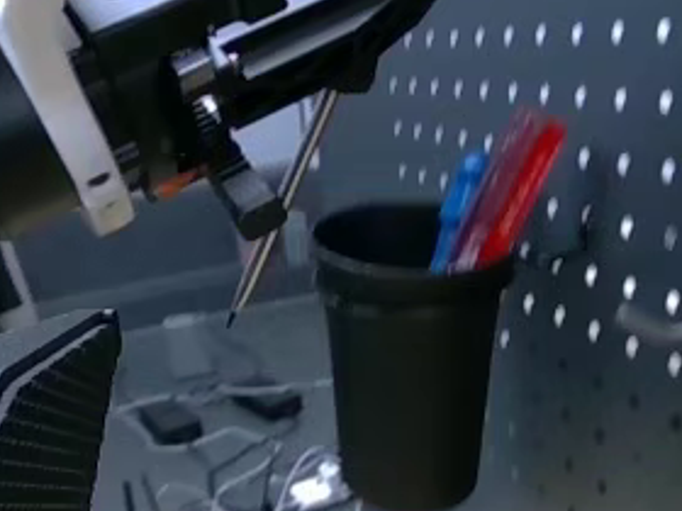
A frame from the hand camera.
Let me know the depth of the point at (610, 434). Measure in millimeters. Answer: Approximately 378 mm.
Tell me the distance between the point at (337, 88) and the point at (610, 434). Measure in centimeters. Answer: 19.9 cm
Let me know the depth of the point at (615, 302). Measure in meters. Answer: Its depth is about 0.355 m.
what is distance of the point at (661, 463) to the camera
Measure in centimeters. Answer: Looks like 35.1 cm.
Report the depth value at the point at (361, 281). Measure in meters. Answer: The point at (361, 281) sits about 0.336 m away.
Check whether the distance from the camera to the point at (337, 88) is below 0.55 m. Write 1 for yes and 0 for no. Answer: 1
